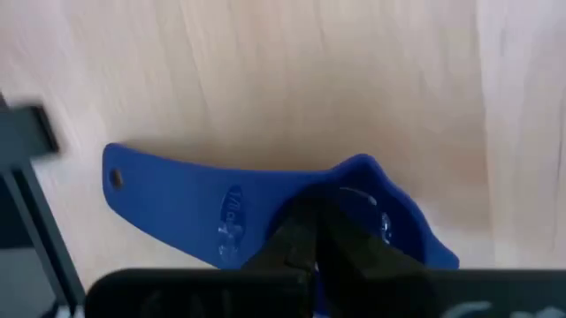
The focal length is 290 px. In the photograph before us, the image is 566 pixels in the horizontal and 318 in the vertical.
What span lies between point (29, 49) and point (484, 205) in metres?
0.169

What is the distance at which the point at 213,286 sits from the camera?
3.5 centimetres

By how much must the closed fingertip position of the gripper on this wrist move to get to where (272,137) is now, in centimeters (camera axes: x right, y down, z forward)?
(-1.4, -2.7, -1.0)

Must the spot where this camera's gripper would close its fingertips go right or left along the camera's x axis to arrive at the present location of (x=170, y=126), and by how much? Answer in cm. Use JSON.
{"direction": "left", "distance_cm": 5.1}

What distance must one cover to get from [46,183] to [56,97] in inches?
1.44

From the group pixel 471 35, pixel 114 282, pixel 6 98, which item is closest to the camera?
pixel 114 282

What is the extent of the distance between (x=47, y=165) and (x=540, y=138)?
7.00 inches

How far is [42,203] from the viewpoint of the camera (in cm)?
11.9

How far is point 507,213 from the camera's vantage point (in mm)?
96

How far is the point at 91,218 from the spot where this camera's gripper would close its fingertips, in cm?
9.1

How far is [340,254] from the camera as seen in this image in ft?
0.231

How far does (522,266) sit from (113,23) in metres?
0.165

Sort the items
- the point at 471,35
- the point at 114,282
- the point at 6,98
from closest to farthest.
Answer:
the point at 114,282 → the point at 471,35 → the point at 6,98

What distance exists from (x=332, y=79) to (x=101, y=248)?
0.383 ft

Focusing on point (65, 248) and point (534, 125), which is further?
point (65, 248)

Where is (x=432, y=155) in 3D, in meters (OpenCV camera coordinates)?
(0.049, -0.002, 0.094)

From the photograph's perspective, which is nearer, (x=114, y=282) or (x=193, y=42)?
(x=114, y=282)

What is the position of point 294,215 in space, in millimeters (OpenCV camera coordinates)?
(4, 16, 88)

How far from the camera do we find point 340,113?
95mm

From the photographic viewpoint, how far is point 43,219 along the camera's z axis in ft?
0.397

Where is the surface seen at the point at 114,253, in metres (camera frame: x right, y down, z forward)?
(-0.072, 0.039, 0.121)

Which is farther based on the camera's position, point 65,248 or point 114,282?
point 65,248

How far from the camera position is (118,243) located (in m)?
0.119

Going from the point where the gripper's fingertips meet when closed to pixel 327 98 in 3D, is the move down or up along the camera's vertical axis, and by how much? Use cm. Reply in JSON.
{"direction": "up", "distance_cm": 3.9}

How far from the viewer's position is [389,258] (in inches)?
2.44

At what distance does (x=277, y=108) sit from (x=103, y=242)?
9.4cm

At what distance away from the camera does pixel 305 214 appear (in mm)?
88
